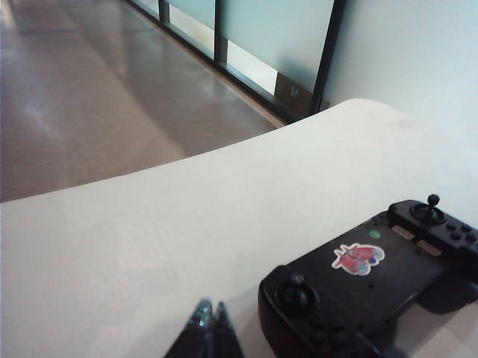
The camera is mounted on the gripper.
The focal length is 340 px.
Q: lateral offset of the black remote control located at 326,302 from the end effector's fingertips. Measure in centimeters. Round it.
right by 7
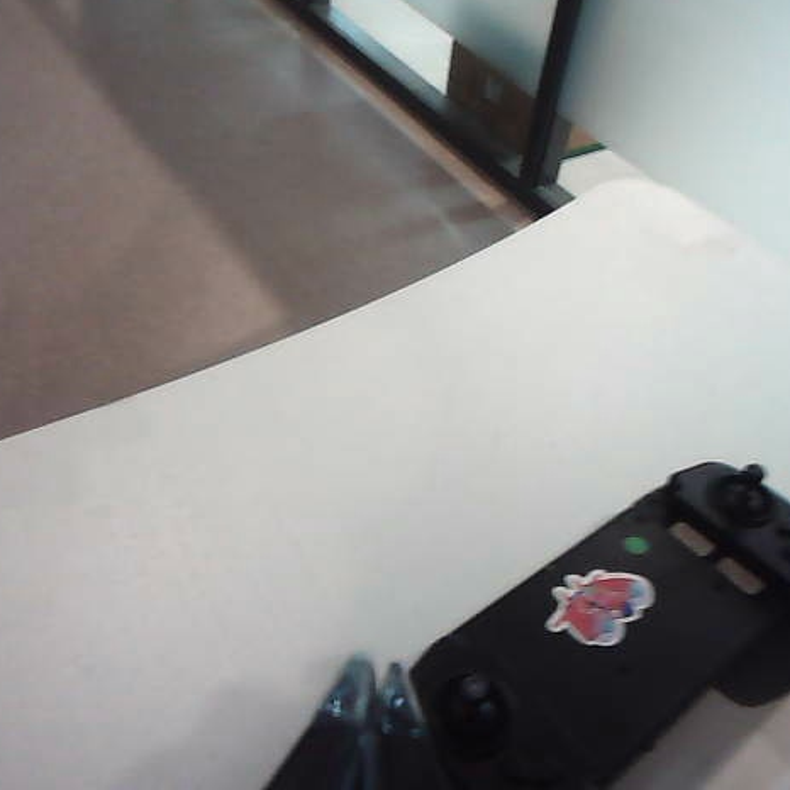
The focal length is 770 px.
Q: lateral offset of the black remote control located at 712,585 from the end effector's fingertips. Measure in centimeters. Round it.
right by 12
